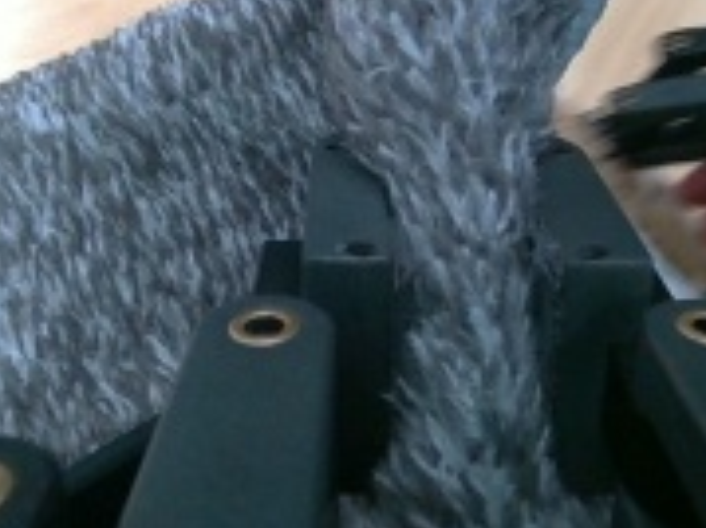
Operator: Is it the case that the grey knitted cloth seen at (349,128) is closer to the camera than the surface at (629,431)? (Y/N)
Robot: N
